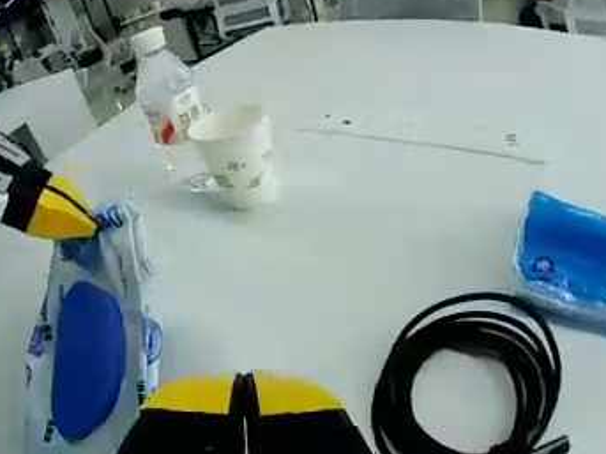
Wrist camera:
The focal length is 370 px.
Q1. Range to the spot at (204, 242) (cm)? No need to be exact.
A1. That's 33 cm.

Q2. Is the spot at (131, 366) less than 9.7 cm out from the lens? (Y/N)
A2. N.

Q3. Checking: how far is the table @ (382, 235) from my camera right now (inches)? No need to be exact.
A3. The depth is 12 in.

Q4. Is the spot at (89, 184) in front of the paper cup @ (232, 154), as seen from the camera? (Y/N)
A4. N.

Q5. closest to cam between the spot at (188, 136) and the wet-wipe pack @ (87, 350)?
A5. The wet-wipe pack @ (87, 350) is closer.

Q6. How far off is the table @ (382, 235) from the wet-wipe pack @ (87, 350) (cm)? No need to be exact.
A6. Roughly 24 cm in a straight line.

